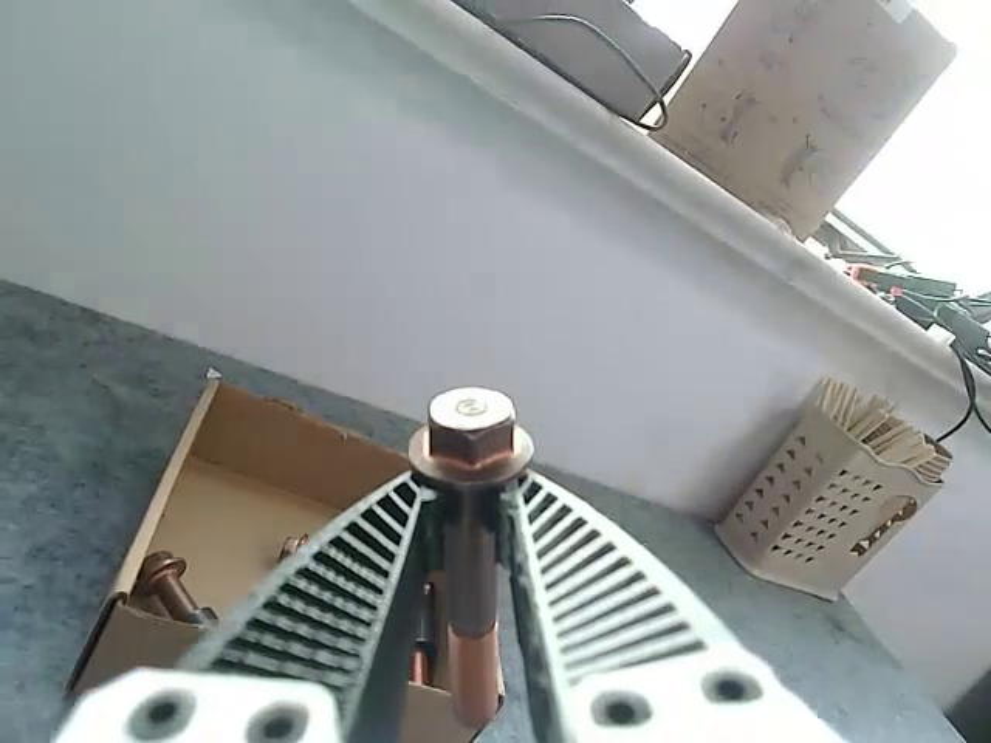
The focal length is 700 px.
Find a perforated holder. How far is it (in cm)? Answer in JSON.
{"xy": [829, 502], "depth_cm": 57.2}
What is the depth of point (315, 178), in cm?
43.3
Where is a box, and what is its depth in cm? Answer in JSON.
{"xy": [234, 513], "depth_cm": 35.8}
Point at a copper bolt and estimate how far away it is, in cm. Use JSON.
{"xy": [468, 528], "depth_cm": 12.3}
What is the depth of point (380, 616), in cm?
9.2
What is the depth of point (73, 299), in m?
0.436
